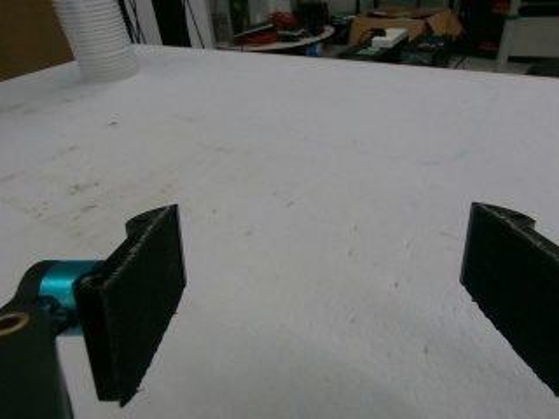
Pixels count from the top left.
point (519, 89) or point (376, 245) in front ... point (376, 245)
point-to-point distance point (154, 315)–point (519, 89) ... 0.36 m
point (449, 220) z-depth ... 0.19 m
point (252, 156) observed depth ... 0.27 m
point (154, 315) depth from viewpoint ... 0.08 m
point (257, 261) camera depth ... 0.18 m
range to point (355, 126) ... 0.30 m
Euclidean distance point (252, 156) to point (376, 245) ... 0.12 m
